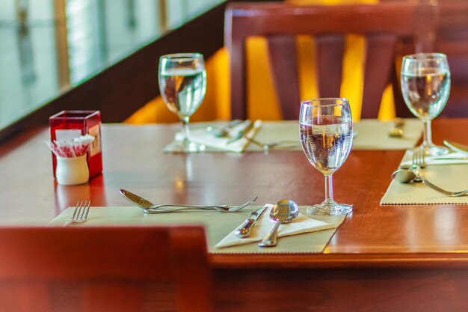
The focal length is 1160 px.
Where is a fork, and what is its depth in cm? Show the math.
Pixel: (210, 206)
Edges: (144, 211), (256, 197)
Span in pixels = √((256 − 144)² + (211 − 197)²) = 113 px
True span ≈ 15.7 cm
Depth = focal length × true span / span in pixels = 1160 × 15.7 / 113 = 161.2 cm
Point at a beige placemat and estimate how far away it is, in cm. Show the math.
Pixel: (211, 224)
Edges: (56, 217), (330, 237)
Span in pixels = √((330 − 56)² + (237 − 217)²) = 275 px
True span ≈ 37.3 cm
Depth = focal length × true span / span in pixels = 1160 × 37.3 / 275 = 157.3 cm
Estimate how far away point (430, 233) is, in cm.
146.8
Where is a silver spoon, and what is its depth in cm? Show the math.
Pixel: (179, 207)
Edges: (120, 192), (253, 201)
Span in pixels = √((253 − 120)² + (201 − 192)²) = 133 px
True span ≈ 18.9 cm
Depth = focal length × true span / span in pixels = 1160 × 18.9 / 133 = 164.8 cm
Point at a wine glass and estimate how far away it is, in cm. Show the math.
Pixel: (326, 144)
Edges: (324, 98), (330, 215)
Span in pixels = √((330 − 324)² + (215 − 98)²) = 117 px
True span ≈ 15.8 cm
Depth = focal length × true span / span in pixels = 1160 × 15.8 / 117 = 156.6 cm
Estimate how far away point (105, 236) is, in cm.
111.0
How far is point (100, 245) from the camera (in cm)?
110.9
